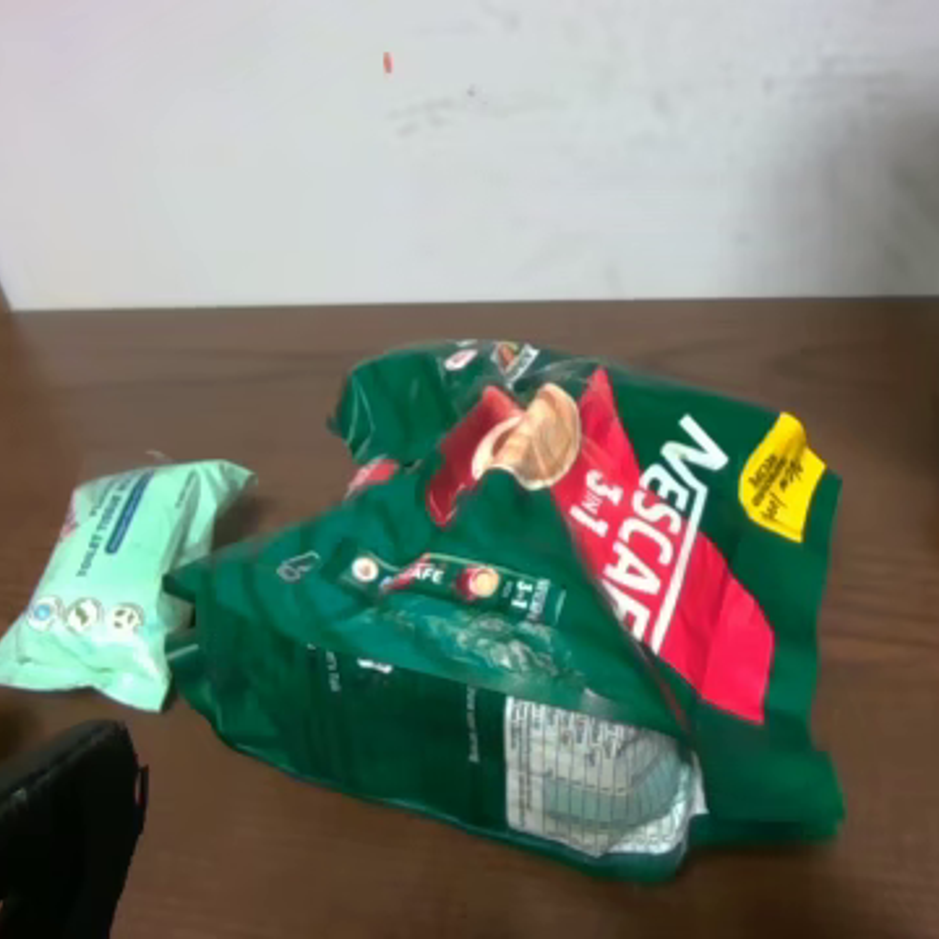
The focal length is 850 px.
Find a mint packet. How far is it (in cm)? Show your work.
Location: (84, 640)
Edges: (65, 689), (154, 466)
Span in the image = sqrt((154 - 65)^2 + (689 - 466)^2) = 240 px
True span ≈ 10.0 cm
Depth = focal length * true span / span in the image = 850 * 10.0 / 240 = 35.4 cm
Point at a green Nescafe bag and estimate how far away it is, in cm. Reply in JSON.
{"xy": [507, 650], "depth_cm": 23.3}
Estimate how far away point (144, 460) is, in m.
0.480
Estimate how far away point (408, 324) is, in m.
0.608
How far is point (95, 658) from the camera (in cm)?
32.6
